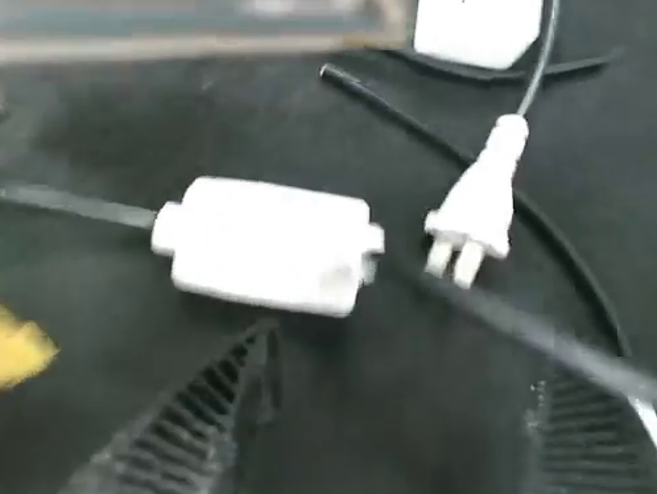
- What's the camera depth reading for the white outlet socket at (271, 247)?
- I'd estimate 14.8 cm.
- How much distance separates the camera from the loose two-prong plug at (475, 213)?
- Approximately 15.8 cm.
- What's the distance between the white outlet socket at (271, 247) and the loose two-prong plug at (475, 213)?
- They're about 5.5 cm apart.
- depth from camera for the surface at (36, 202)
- Somewhere near 17.1 cm.
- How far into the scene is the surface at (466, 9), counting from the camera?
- Roughly 16.0 cm from the viewpoint.
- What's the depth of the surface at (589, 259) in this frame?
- The camera is 17.6 cm from the surface at (589, 259).
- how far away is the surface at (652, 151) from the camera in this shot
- Around 17.7 cm.
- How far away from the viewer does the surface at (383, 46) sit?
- I'd estimate 17.5 cm.
